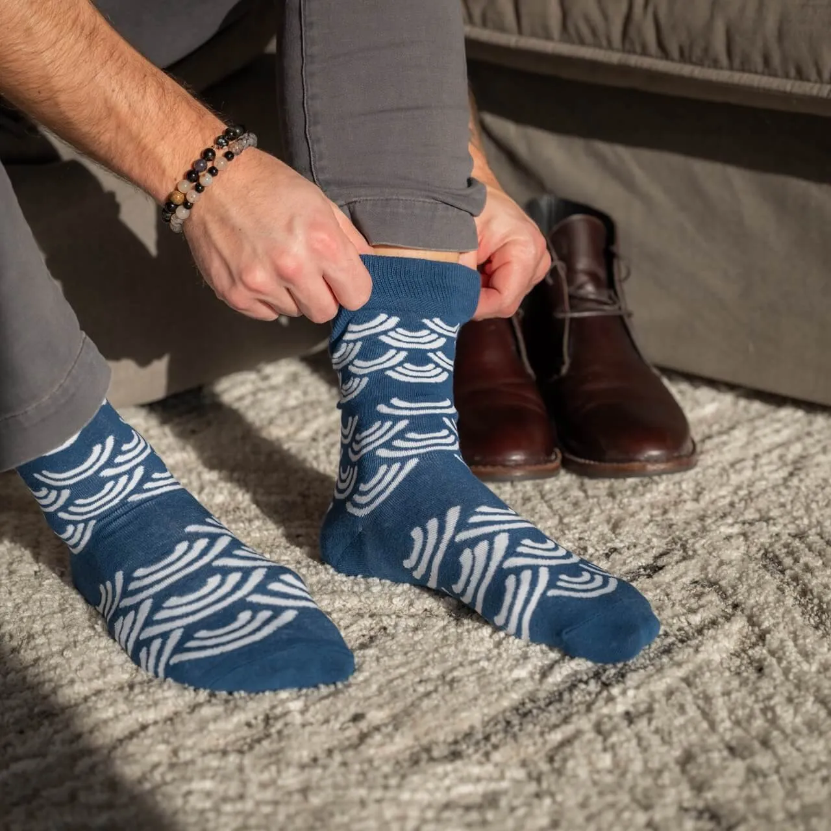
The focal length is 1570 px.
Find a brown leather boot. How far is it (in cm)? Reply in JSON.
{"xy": [597, 358], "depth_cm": 135.7}
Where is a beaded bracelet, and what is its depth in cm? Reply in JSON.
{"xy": [204, 174], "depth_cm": 105.5}
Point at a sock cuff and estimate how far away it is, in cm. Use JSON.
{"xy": [417, 289], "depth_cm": 111.8}
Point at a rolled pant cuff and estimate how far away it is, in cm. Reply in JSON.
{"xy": [413, 223], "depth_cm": 111.2}
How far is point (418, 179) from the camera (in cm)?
111.3
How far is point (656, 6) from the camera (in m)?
1.290
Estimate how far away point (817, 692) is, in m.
1.000
